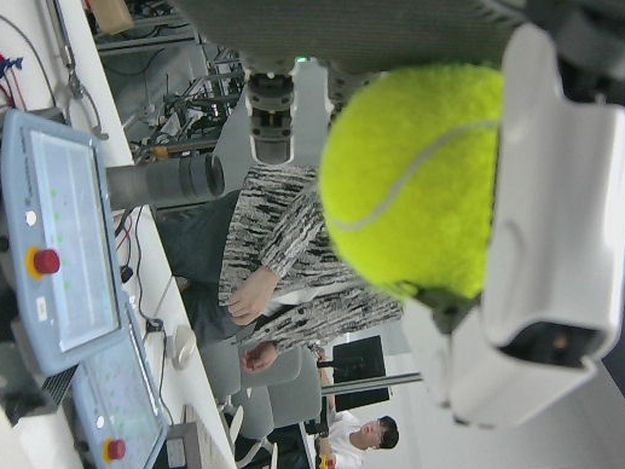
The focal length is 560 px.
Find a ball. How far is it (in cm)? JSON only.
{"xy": [418, 179], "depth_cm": 10.4}
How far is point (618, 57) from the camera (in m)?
0.06
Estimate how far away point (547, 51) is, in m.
0.07
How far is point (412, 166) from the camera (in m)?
0.10
